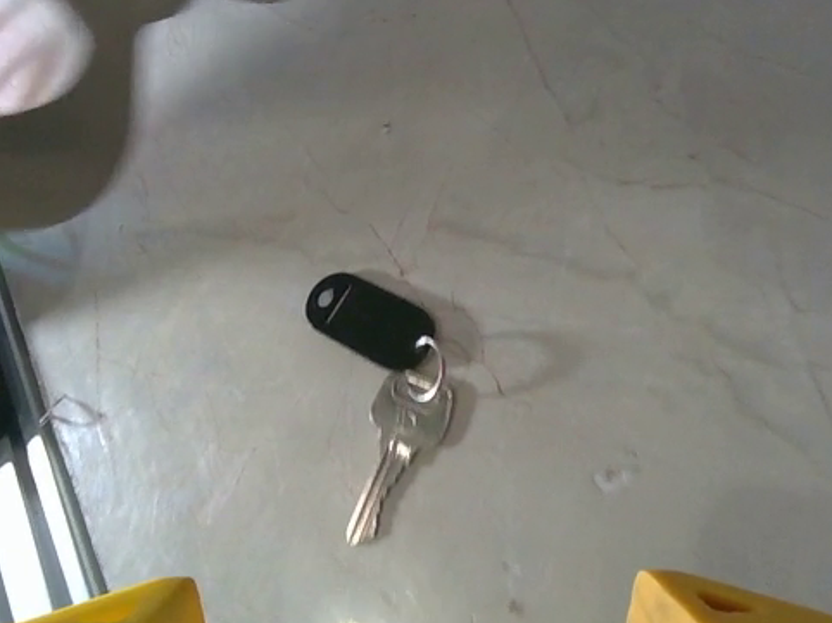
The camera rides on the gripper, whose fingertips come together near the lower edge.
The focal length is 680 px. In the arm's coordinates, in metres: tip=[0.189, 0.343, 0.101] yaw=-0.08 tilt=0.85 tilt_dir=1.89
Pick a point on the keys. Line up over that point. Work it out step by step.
Keys: at (385, 389)
Spot straight below the gripper: (558, 592)
Offset right in the picture ≈ -0.047 m
Offset up in the picture ≈ 0.058 m
Picture right, in the arm's axes = (cos(yaw), sin(yaw)) = (cos(-0.08), sin(-0.08)) = (0.997, -0.080)
Picture up, in the arm's axes = (-sin(yaw), cos(yaw)) = (0.080, 0.997)
Move = offset right × picture right + offset up × picture up = -0.047 × (0.997, -0.080) + 0.058 × (0.080, 0.997) = (-0.042, 0.062) m
New position = tip + move = (0.189, 0.343) + (-0.042, 0.062) = (0.147, 0.405) m
Length of the move = √((-0.042)² + 0.062²) = 0.075 m
Lined up before the move (within 0.02 m)? 0.075 ≥ 0.02, so no
